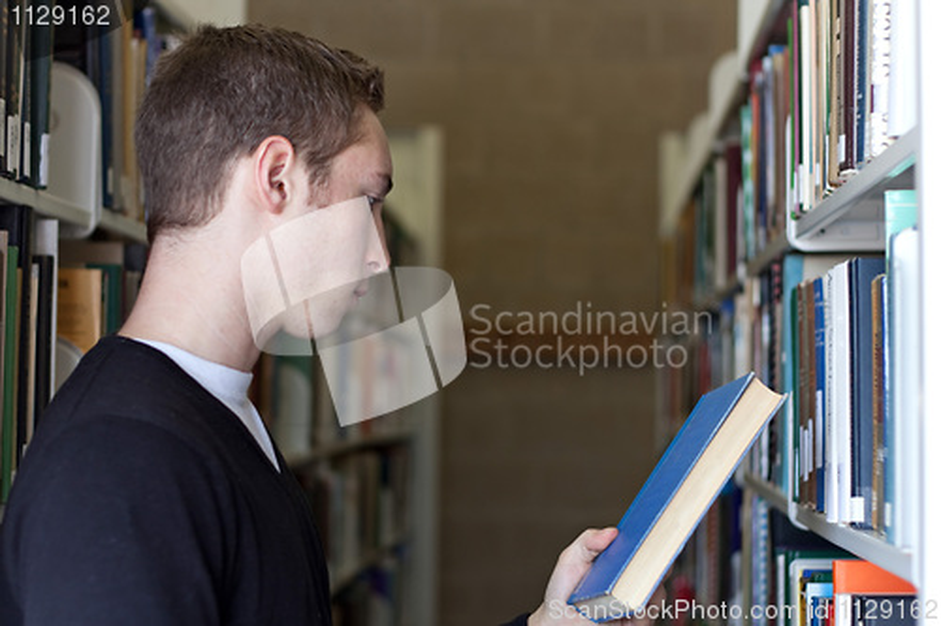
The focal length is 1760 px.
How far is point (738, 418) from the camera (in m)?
1.632
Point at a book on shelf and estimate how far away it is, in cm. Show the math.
Location: (904, 386)
Endpoints: (900, 544), (904, 232)
Apparent span = sqrt((904 - 900)^2 + (544 - 232)^2) = 312 px
Physical span ≈ 26.9 cm
Distance from the camera = focal length * physical span / apparent span = 1760 * 26.9 / 312 = 151.7 cm
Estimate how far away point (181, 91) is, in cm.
169.9
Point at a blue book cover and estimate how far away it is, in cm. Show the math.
Location: (862, 386)
Endpoints: (861, 527), (862, 258)
Apparent span = sqrt((862 - 861)^2 + (527 - 258)^2) = 269 px
Physical span ≈ 25.6 cm
Distance from the camera = focal length * physical span / apparent span = 1760 * 25.6 / 269 = 167.5 cm
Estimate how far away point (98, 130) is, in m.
2.249
